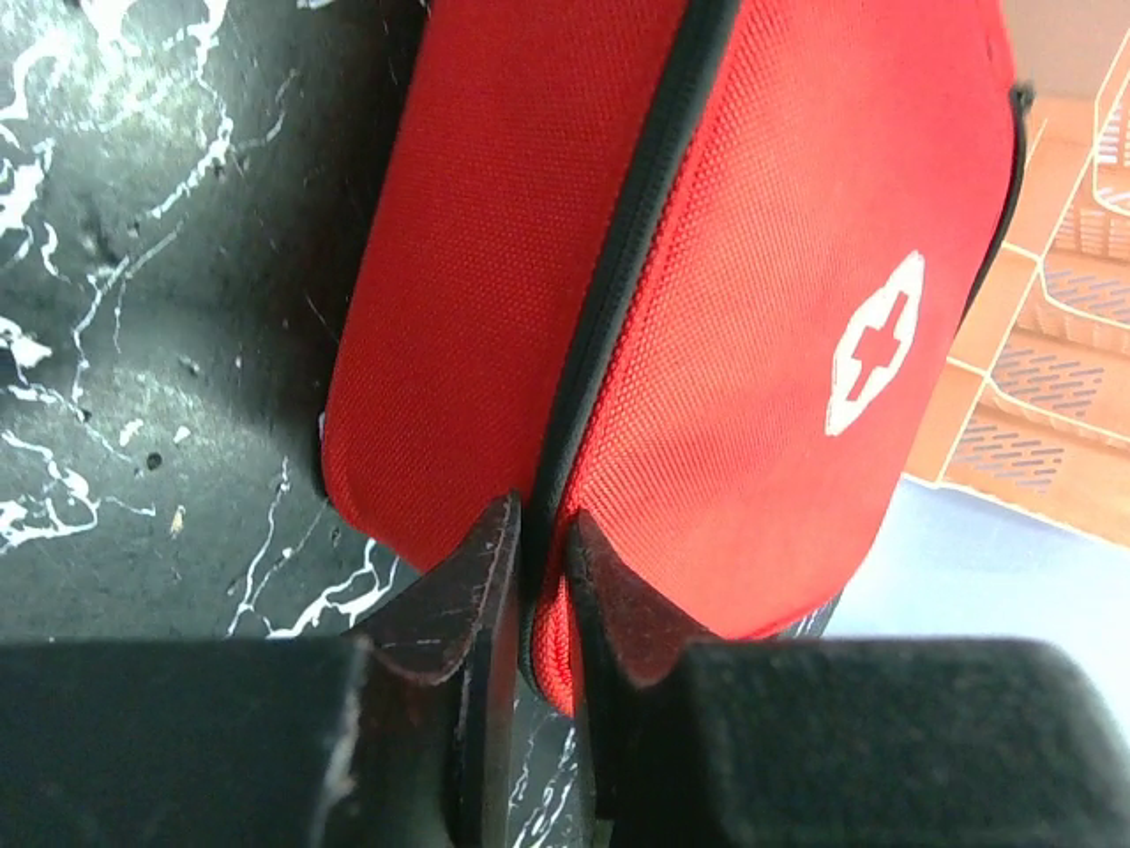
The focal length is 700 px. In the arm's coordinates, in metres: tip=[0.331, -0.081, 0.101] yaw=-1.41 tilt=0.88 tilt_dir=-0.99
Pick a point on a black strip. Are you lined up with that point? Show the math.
Black strip: pixel (693, 66)
Where the gripper would land if it went straight down: (329, 391)
Error right in the picture ≈ 0.035 m
Error up in the picture ≈ 0.084 m
Picture right, in the arm's axes = (cos(yaw), sin(yaw)) = (cos(-1.41), sin(-1.41)) = (0.160, -0.987)
Picture up, in the arm's axes = (-sin(yaw), cos(yaw)) = (0.987, 0.160)
Move = error right × picture right + error up × picture up = 0.035 × (0.160, -0.987) + 0.084 × (0.987, 0.160) = (0.089, -0.021) m
Goal = tip + move = (0.331, -0.081) + (0.089, -0.021) = (0.420, -0.102) m
Length of the move = √(0.089² + (-0.021)²) = 0.091 m
Lined up (within 0.02 m)? 0.091 ≥ 0.02, so no
